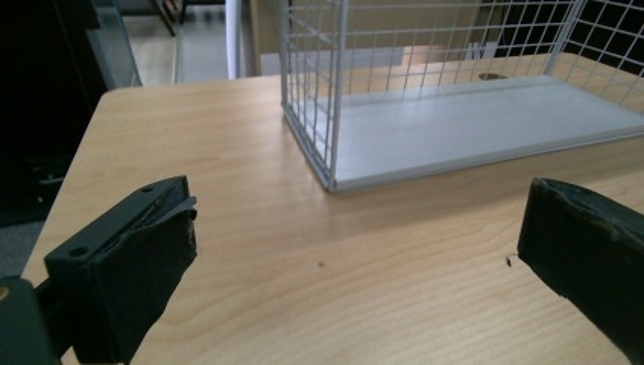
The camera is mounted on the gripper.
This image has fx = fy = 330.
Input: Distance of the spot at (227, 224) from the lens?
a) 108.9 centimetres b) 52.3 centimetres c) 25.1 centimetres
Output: c
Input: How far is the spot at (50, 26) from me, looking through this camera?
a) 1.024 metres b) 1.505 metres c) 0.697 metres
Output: a
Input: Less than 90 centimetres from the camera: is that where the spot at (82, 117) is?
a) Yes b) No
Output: b
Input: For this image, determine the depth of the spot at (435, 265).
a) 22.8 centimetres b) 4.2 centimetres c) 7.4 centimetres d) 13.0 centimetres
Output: a
